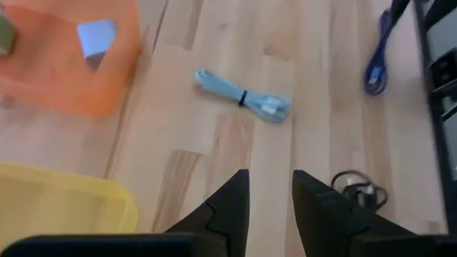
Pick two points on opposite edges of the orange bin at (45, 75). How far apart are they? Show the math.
True size ≈ 13.7 cm
Edge pixels: (12, 53), (139, 53)
Size in pixels = 139 - 12 = 127 px
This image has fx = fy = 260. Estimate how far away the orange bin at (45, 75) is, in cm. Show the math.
Depth = focal length × true size / size in pixels = 260 × 13.7 / 127 = 28.0 cm
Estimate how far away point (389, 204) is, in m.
0.298
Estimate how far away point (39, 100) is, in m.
0.260
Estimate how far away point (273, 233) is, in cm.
26.7
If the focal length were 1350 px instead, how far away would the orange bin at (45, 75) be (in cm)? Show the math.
Depth = focal length × true size / size in pixels = 1350 × 13.7 / 127 = 145.6 cm
